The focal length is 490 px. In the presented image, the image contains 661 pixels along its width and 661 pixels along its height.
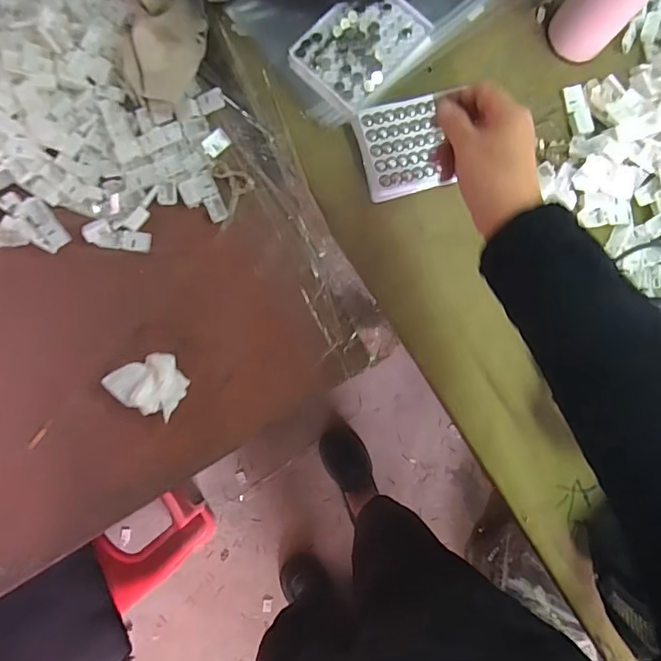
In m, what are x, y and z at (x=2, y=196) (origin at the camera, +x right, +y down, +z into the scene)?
(-0.334, -0.137, 0.507)

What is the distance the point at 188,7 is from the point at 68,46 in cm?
13.0

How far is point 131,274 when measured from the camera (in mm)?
523

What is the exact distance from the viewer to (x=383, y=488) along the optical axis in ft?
4.098

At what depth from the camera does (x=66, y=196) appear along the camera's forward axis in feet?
1.689

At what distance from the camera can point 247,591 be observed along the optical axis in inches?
46.30

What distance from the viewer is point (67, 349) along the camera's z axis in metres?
0.515

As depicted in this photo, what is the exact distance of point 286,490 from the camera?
1.230m

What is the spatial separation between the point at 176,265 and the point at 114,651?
0.574 metres

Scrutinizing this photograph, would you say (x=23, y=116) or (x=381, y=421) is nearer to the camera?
(x=23, y=116)

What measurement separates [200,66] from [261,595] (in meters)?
1.121

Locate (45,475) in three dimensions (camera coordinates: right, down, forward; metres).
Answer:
(-0.286, 0.145, 0.501)

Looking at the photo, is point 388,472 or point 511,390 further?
point 388,472

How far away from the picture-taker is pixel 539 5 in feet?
1.746

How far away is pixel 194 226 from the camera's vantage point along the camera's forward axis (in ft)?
1.734

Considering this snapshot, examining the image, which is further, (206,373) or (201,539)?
(201,539)

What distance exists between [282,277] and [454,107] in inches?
9.49

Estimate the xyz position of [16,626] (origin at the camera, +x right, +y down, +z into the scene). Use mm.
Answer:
(-427, 403, 681)

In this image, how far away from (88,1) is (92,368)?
0.375 metres

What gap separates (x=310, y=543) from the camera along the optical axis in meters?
1.215

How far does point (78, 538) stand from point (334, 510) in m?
0.799
